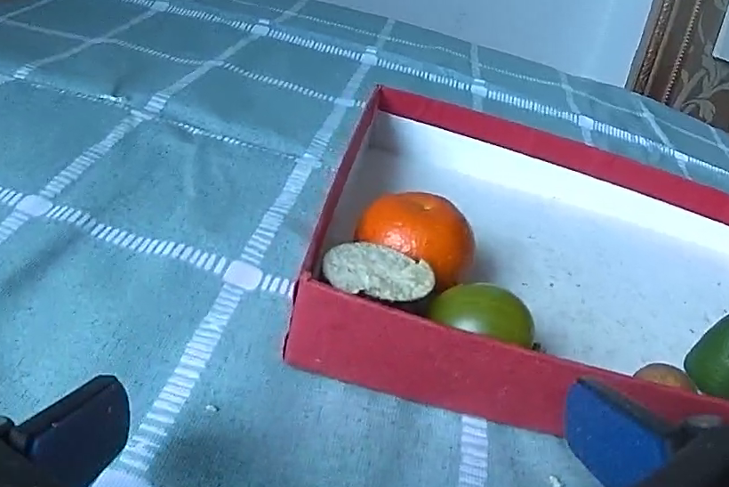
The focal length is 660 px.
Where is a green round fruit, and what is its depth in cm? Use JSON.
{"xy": [483, 309], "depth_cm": 19.4}
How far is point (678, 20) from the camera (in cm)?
80.4
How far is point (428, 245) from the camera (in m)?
0.223
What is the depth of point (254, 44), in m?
0.484
